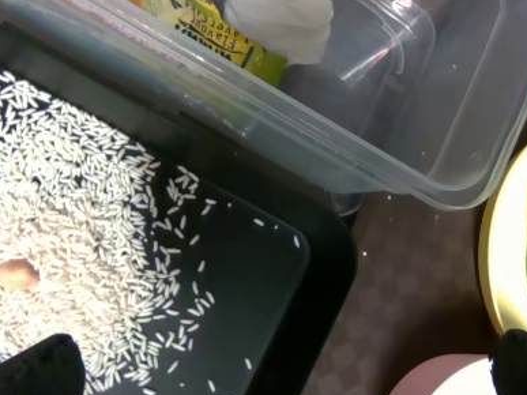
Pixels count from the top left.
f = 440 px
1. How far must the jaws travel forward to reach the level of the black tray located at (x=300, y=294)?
Roughly 4.8 in.
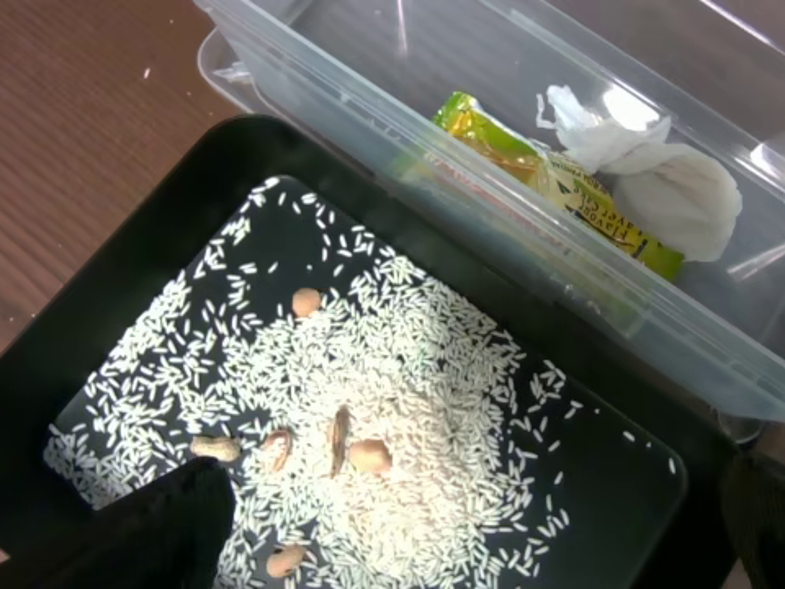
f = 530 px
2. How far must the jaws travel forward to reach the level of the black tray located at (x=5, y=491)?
Roughly 3.4 in.
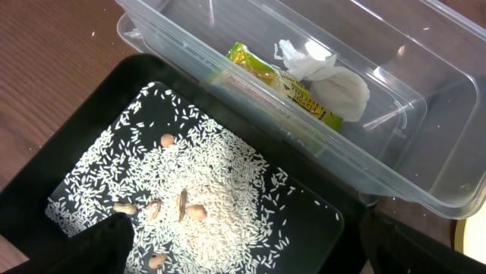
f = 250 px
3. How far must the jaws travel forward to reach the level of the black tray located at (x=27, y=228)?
Roughly 3.4 in.
